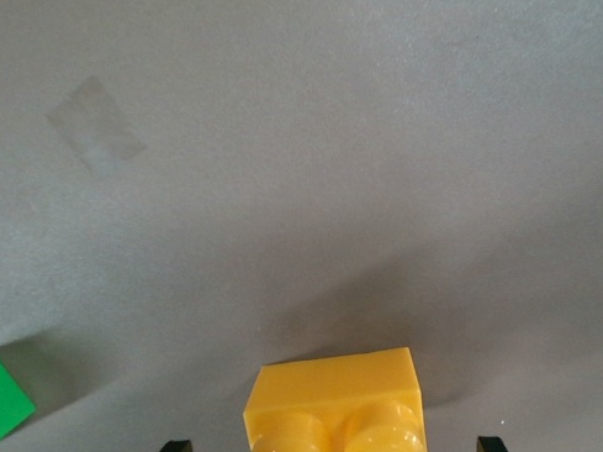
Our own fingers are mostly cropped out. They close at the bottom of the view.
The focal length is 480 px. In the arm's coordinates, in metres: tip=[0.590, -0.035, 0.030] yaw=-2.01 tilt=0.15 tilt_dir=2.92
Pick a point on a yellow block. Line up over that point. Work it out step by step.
Yellow block: at (336, 429)
Going straight down, the gripper lands at: (337, 448)
Error right in the picture ≈ 0.000 m
Error up in the picture ≈ 0.008 m
Picture right, in the arm's axes = (cos(yaw), sin(yaw)) = (cos(-2.01), sin(-2.01)) = (-0.425, -0.905)
Picture up, in the arm's axes = (-sin(yaw), cos(yaw)) = (0.905, -0.425)
Move = error right × picture right + error up × picture up = 0.000 × (-0.425, -0.905) + 0.008 × (0.905, -0.425) = (0.007, -0.003) m
Target = tip + move = (0.590, -0.035) + (0.007, -0.003) = (0.597, -0.038) m
Length of the move = √(0.007² + (-0.003)²) = 0.008 m
Lined up before the move (within 0.02 m)? 0.008 < 0.02, so yes
